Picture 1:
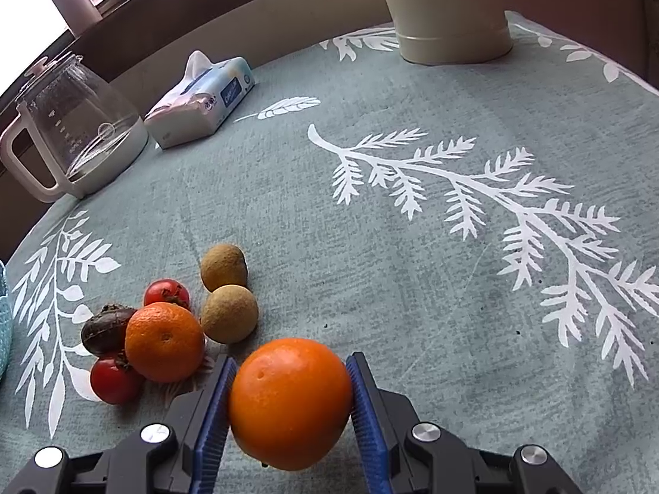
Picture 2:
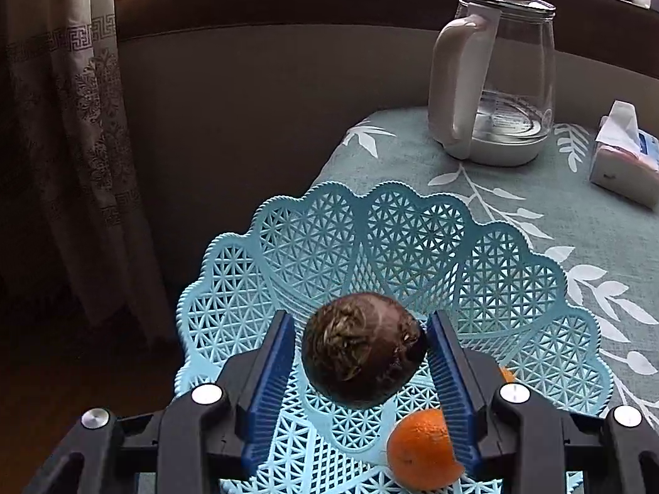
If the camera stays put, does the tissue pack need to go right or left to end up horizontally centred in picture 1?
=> right
